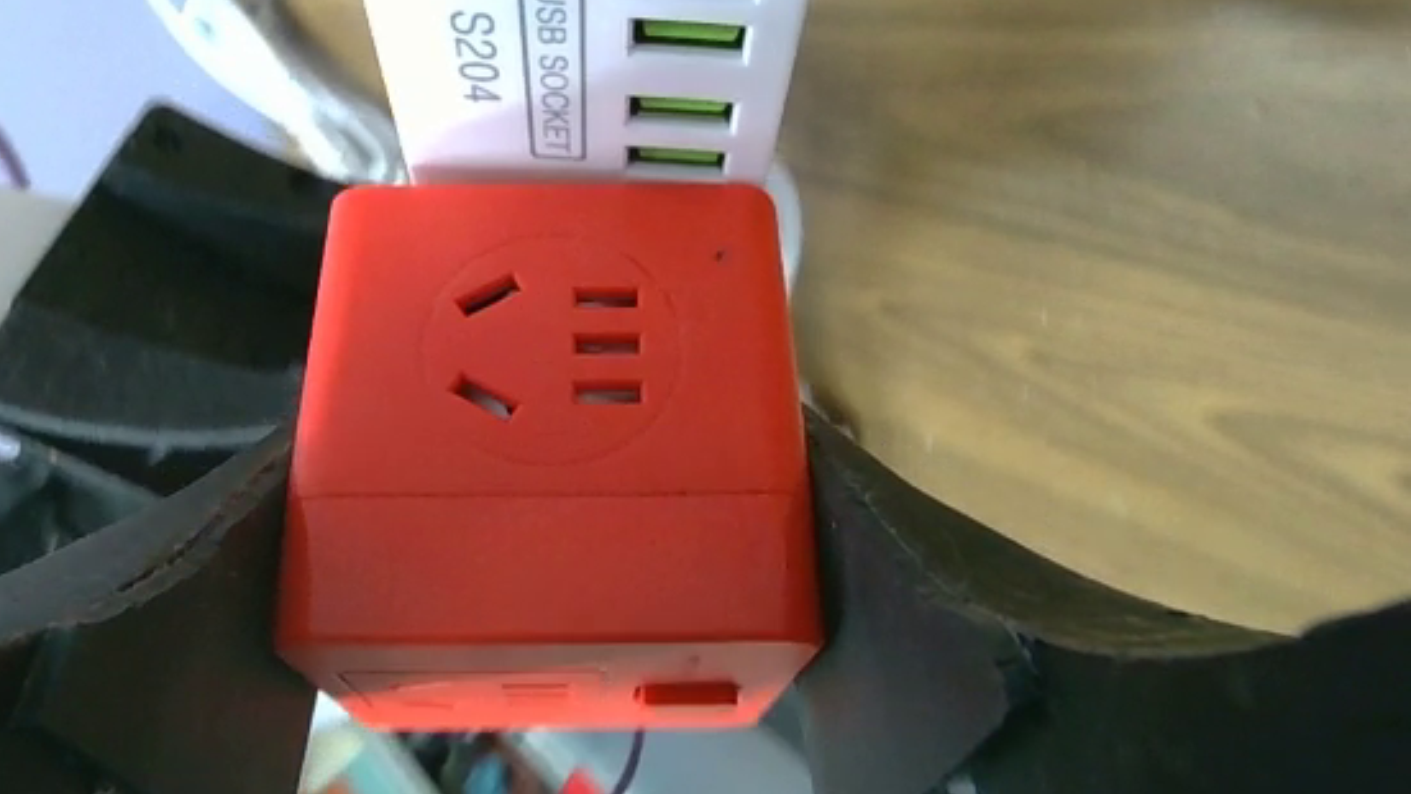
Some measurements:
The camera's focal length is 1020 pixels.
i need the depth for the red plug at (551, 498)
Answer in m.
0.106 metres.
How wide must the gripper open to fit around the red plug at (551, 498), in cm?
5.5 centimetres.
